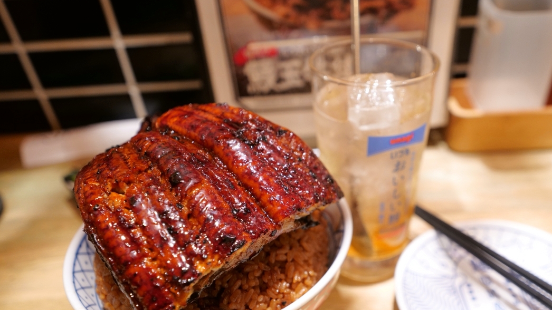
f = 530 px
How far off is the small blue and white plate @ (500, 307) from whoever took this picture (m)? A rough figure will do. About 0.34 m.
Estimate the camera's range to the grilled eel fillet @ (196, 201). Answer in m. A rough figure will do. It's about 0.25 m away.
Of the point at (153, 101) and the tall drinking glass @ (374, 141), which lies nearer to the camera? The tall drinking glass @ (374, 141) is the nearer one.
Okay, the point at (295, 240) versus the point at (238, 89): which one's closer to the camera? The point at (295, 240) is closer.
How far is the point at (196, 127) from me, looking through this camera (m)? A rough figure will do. Around 0.28 m.
